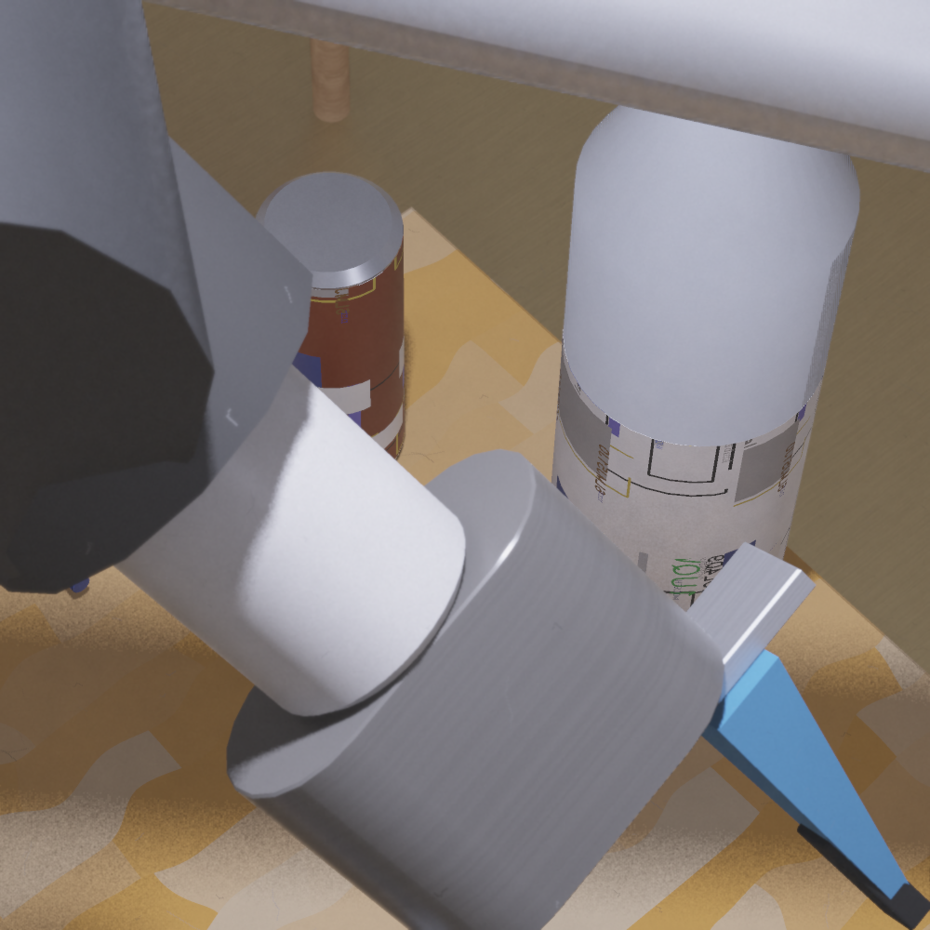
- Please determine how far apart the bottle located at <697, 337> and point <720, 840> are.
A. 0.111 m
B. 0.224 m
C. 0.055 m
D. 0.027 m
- B.
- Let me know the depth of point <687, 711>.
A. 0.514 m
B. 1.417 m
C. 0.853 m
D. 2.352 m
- A.
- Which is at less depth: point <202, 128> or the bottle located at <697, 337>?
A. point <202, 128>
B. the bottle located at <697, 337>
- B.
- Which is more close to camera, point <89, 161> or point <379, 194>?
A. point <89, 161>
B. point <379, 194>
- A.
